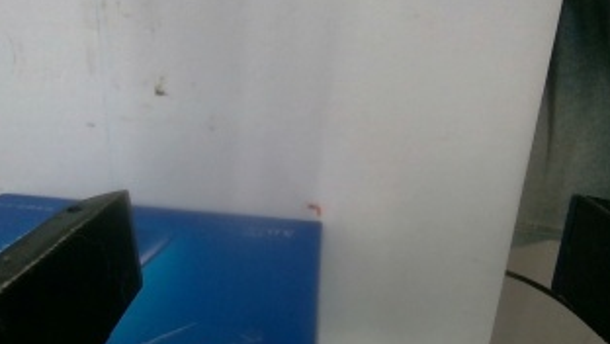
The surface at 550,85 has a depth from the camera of 39.7 cm.
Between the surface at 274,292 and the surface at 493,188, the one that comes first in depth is the surface at 274,292.
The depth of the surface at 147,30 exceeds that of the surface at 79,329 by 21.3 cm.
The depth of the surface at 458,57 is 28.1 cm.
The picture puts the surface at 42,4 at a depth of 28.6 cm.
